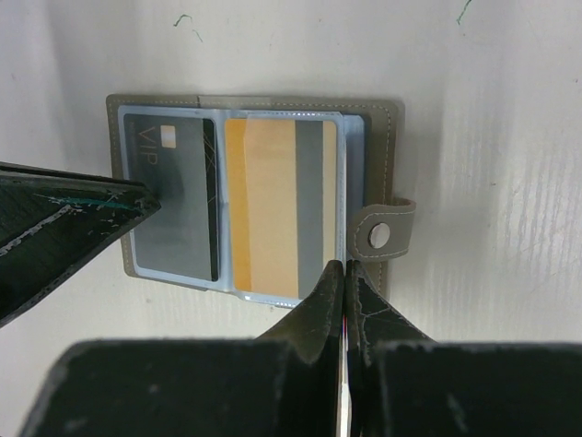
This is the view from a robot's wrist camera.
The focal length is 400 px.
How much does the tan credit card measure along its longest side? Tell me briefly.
9 centimetres, roughly.
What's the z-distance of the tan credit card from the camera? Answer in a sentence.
I'd say 18 centimetres.
